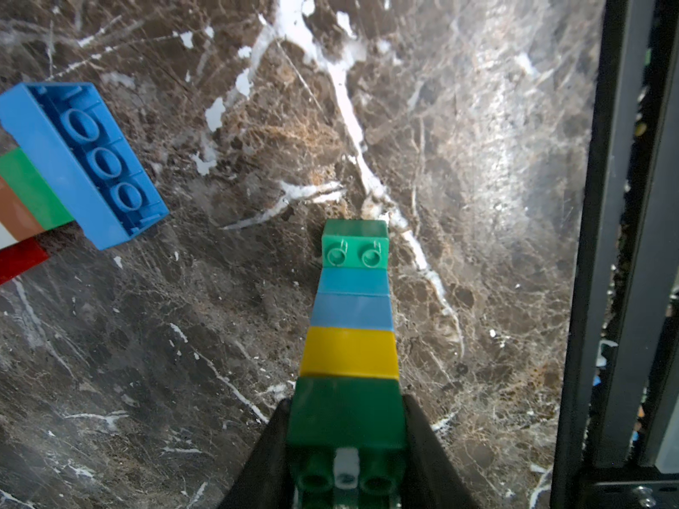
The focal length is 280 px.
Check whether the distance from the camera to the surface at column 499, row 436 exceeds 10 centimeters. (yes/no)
Yes

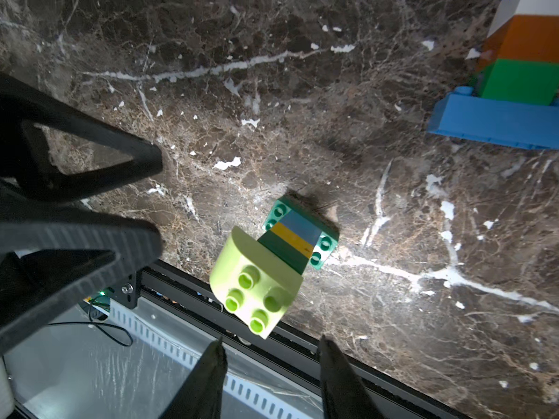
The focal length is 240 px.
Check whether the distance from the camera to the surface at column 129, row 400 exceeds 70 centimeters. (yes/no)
No

